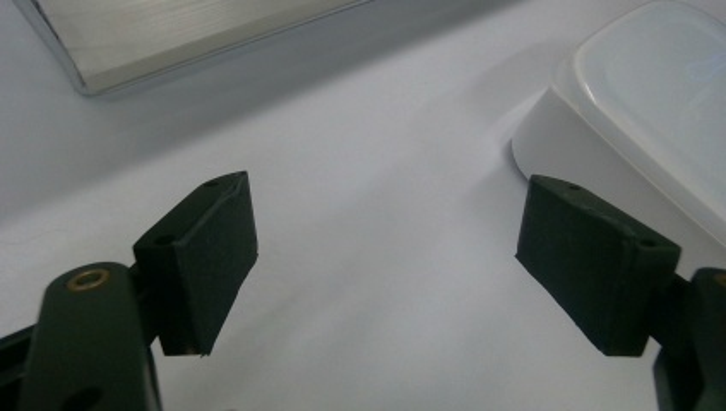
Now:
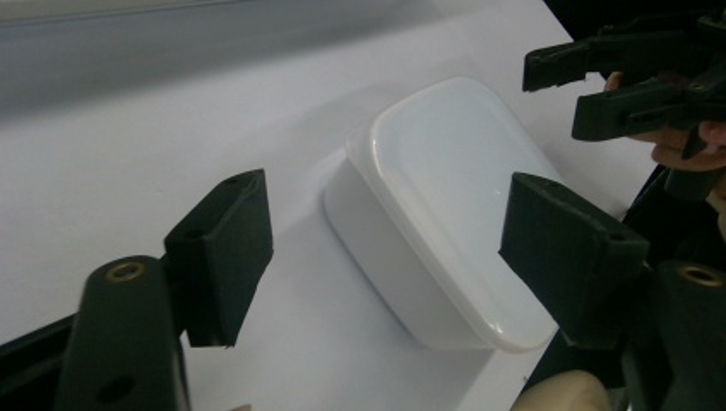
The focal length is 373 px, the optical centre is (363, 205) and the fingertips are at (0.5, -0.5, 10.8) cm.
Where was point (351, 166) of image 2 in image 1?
[554, 102]
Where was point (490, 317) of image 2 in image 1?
out of view
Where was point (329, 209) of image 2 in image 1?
[517, 157]
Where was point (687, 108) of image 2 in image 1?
out of view
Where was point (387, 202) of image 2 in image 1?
[603, 128]
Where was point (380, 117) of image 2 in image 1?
[581, 49]
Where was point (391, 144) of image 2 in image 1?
[598, 73]
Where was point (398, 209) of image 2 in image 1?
[617, 133]
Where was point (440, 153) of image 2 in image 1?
[652, 76]
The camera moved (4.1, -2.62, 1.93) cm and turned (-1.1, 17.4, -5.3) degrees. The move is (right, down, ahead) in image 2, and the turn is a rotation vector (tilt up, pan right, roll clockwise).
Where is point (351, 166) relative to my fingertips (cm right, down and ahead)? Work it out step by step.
Same point in image 1: (554, 102)
Lens distortion: small
Corrected for the turn = (554, 102) rotated by (1.1, -17.4, 5.3) degrees = (435, 116)
Shift in x = 435 - 351 = 84 px
Pixels from centre = 435 - 363 = 72 px
Depth = (focal length × move right - pixels from centre × move ahead) / shift = (373 × 4.1 - 72 × 1.93) / 84 = (1529.3 - 138.96) / 84 = 1390.34 / 84 = 16.6 cm
Right of the camera = (x - centre x) × depth / focal length = (351 - 363) × 16.6 / 373 = -0.5 cm
Down from the camera = (y - centre y) × depth / focal length = (166 - 205) × 16.6 / 373 = -1.7 cm
From the fingertips = (right, down, depth) - fingertips = (-0.5, -1.7, 16.6) - (0.5, -0.5, 10.8) = (-1.0, -1.2, 5.8) cm
Between the fingers? no
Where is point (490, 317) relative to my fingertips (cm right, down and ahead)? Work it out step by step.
Same point in image 1: out of view, so can't triangulate
Estimated depth ≈ 14.7 cm
Right of the camera = (x - centre x) × depth / focal length = (490 - 363) × 14.7 / 373 = 5.0 cm
Down from the camera = (y - centre y) × depth / focal length = (317 - 205) × 14.7 / 373 = 4.4 cm
From the fingertips = (right, down, depth) - fingertips = (5.0, 4.4, 14.7) - (0.5, -0.5, 10.8) = (4.5, 4.9, 3.9) cm
Between the fingers? no
